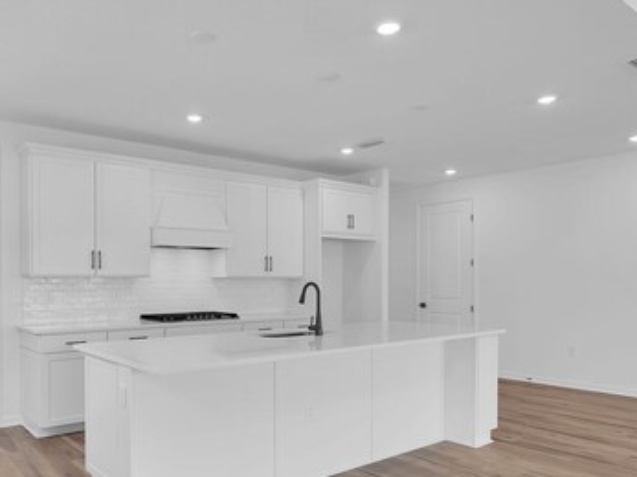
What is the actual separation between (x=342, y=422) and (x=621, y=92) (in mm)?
3126

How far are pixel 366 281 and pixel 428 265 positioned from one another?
156cm

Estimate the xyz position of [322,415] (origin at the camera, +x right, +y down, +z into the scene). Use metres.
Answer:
(0.01, 1.12, 3.41)

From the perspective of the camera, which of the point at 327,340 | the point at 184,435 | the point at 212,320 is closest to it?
the point at 184,435

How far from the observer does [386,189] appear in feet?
23.5

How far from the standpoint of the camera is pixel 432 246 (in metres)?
8.28

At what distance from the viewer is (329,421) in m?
3.46

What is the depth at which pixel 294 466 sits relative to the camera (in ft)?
10.6

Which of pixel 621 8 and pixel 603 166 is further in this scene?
pixel 603 166

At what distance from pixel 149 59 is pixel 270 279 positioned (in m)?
3.57

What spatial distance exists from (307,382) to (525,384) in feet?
14.9

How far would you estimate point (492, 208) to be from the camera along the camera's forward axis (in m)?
7.69

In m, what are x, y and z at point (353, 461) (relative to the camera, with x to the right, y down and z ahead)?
(0.22, 1.48, 3.58)

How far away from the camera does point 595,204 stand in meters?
6.83

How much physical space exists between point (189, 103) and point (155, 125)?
0.73 m

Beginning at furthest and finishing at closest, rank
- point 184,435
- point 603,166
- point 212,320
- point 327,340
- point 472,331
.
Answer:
1. point 603,166
2. point 212,320
3. point 472,331
4. point 327,340
5. point 184,435

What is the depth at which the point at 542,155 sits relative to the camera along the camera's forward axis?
21.6 ft

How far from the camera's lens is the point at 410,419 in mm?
4079

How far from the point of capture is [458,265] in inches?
314

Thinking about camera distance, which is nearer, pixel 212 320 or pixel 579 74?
pixel 579 74

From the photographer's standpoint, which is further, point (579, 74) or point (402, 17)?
point (579, 74)

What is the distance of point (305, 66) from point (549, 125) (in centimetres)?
269

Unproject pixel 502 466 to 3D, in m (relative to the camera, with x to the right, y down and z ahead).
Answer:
(1.24, 1.58, 3.88)
